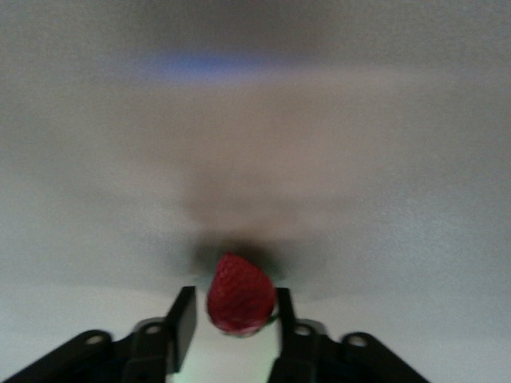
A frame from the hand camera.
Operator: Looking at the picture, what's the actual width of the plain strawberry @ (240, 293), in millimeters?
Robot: Around 30 millimetres across.
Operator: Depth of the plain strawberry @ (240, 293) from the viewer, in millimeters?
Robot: Depth: 128 millimetres.
